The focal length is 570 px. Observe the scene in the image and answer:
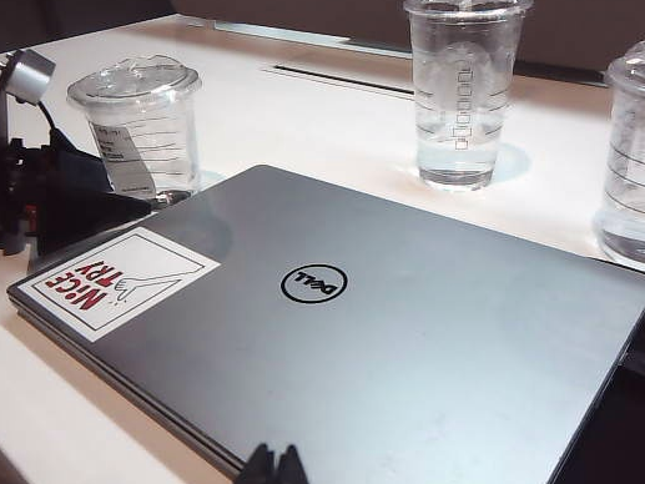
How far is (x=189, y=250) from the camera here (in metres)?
0.382

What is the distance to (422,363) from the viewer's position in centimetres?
27.6

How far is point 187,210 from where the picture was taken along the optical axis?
430 millimetres

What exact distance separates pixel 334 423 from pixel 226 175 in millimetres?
335

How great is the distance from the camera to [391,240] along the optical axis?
0.375 m

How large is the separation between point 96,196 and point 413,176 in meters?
0.264

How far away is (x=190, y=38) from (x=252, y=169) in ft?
2.248

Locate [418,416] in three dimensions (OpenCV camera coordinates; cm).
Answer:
(4.2, 7.7, 24.9)

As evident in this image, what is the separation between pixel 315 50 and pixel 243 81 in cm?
18.7

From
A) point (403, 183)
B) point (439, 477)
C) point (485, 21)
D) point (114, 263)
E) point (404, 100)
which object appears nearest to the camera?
point (439, 477)

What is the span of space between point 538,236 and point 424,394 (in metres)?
0.201

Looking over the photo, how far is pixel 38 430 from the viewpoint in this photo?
0.285 meters

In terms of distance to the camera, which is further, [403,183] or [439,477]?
[403,183]

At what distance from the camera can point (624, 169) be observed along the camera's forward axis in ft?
1.132

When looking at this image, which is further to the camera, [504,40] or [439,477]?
[504,40]

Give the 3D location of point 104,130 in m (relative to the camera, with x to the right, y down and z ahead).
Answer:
(-0.160, -0.082, 0.422)

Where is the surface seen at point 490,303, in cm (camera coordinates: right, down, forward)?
(9.3, 3.4, 31.2)

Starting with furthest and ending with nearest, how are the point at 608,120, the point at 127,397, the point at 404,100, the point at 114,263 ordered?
the point at 404,100 > the point at 608,120 > the point at 114,263 > the point at 127,397

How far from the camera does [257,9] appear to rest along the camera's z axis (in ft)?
3.293

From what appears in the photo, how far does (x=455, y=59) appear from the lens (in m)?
0.416

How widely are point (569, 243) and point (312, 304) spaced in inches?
7.86

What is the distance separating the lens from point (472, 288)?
12.76 inches

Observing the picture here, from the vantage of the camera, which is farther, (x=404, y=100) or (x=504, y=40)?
(x=404, y=100)
